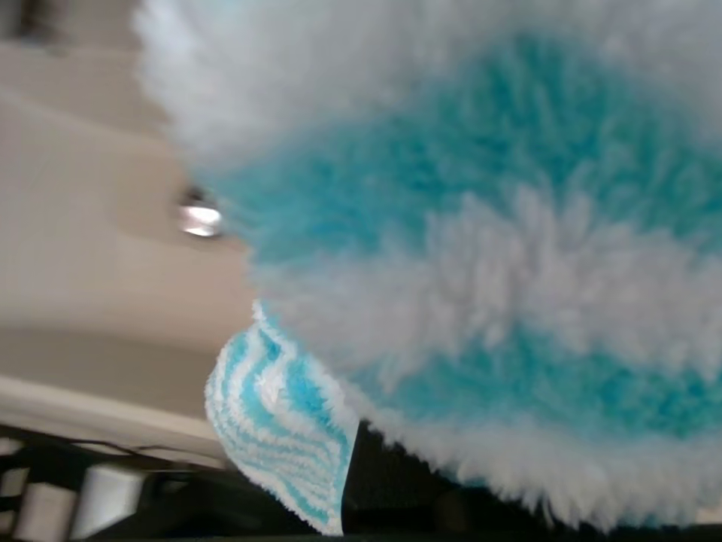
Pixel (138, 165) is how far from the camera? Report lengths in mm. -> 600 mm
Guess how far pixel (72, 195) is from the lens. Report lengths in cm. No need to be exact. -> 61 cm
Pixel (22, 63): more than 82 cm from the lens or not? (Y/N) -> N
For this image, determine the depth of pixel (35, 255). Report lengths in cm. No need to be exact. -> 60 cm
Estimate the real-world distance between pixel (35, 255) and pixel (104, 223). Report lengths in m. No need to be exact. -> 0.08 m
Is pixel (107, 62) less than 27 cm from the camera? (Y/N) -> N
